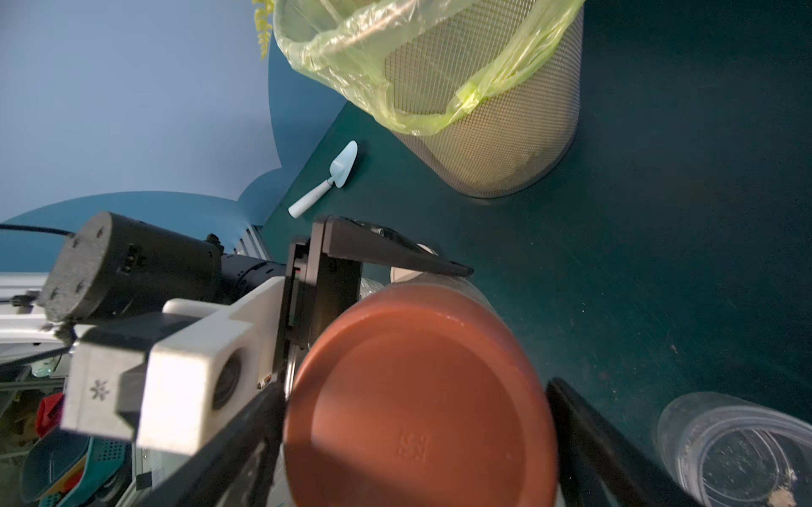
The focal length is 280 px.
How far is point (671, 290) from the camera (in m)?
0.274
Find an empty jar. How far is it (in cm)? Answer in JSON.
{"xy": [738, 447], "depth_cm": 22.6}
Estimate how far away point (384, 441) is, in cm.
8.0
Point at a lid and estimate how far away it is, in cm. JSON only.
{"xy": [417, 408], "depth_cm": 7.9}
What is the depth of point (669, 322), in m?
0.269
